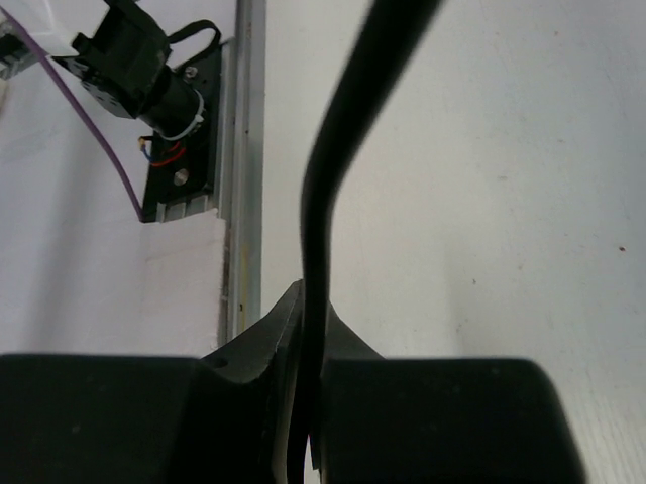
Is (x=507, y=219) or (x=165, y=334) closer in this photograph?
(x=507, y=219)

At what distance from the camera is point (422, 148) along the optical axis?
0.31 m

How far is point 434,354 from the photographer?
259 mm

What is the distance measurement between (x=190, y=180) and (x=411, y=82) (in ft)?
0.79

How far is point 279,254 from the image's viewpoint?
0.34 m

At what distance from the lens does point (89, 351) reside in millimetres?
408

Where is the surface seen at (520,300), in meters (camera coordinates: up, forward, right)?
(-0.033, 0.247, 0.124)

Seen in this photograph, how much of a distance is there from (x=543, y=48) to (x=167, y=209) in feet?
1.24

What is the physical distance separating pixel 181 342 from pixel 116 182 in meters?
0.25

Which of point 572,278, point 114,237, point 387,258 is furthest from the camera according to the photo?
point 114,237

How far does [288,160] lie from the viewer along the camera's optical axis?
371 millimetres

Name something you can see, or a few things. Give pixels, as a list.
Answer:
- cord [333,151]

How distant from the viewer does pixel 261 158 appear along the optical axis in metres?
0.39

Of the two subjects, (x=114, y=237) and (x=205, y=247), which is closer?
(x=205, y=247)

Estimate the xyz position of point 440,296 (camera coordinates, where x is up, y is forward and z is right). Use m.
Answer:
(-0.033, 0.269, 0.080)

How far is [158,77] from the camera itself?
1.222 feet

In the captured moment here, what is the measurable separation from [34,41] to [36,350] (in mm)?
329

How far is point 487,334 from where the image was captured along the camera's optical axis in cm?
24.9
